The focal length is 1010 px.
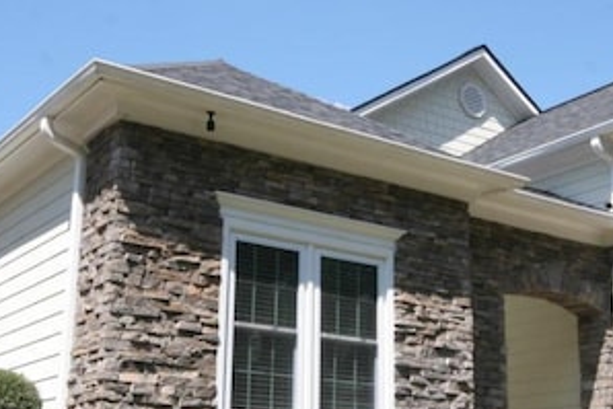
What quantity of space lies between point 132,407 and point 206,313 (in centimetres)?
100

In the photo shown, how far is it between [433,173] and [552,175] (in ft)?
11.9

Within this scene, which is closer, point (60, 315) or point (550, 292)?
point (60, 315)

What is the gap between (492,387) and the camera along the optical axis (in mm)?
10492

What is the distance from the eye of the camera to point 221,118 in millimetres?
8535

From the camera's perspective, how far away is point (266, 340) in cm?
868

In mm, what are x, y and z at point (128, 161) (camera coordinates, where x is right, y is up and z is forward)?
(-1441, 349, 8212)

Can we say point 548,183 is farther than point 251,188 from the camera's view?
Yes

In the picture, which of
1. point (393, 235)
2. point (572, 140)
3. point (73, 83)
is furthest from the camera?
point (572, 140)

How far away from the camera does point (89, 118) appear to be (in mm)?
8604

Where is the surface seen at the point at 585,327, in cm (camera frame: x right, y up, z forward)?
(330, -146, 1183)

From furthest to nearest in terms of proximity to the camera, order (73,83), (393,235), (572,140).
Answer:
(572,140)
(393,235)
(73,83)

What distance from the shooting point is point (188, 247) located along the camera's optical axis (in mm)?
8352

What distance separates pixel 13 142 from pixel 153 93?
6.51 feet

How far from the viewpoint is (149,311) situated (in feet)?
26.2

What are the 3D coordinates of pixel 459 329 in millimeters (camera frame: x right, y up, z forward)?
(1508, -1235, 9851)

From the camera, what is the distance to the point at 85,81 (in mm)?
7921

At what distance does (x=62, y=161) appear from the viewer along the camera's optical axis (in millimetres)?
9415

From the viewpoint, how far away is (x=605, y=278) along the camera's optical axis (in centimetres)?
1176

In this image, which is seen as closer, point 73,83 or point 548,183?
point 73,83

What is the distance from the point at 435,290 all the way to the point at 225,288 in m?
2.37

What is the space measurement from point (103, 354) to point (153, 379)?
44cm

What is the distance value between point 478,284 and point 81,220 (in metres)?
4.37
